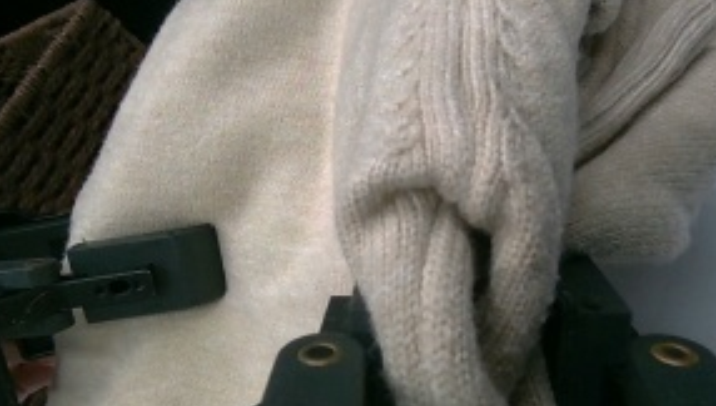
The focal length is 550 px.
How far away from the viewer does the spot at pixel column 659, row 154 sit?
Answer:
8.7 centimeters
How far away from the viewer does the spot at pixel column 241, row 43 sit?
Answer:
14.7 centimeters
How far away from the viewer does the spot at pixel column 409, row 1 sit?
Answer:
8.3 centimeters
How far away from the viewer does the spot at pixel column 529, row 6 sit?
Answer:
7.5 centimeters
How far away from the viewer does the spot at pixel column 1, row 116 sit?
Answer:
33.4 centimeters
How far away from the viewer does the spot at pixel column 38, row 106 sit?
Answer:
34.6 centimeters
